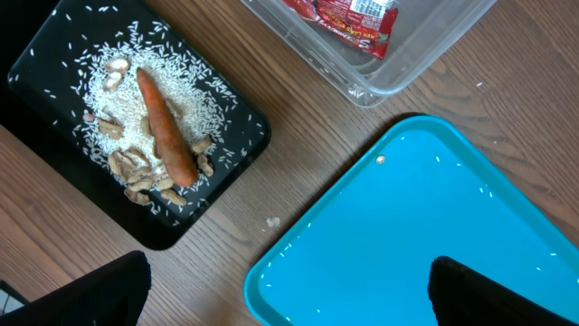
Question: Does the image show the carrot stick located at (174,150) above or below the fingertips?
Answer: Above

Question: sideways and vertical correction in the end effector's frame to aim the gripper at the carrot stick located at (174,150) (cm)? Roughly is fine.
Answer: 12 centimeters to the left / 5 centimeters down

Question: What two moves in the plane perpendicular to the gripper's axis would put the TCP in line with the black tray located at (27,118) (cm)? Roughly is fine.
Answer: 29 centimeters to the left / 2 centimeters down

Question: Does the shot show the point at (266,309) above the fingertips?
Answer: No

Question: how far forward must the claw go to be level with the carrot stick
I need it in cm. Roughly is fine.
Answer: 20 centimeters

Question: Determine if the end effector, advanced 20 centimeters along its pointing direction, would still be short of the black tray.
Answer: Yes

